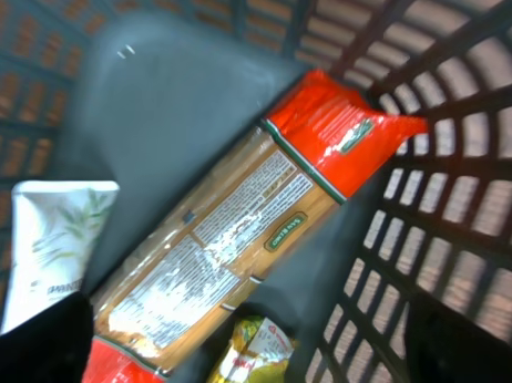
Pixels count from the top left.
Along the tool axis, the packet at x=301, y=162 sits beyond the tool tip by 5 inches.
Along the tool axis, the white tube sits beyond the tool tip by 5 inches.
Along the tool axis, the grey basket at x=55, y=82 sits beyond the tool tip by 7 inches.
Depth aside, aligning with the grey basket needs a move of 5 inches to the left and 1 inch up.
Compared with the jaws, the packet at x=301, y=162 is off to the right.
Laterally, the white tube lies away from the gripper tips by 5 inches to the left.
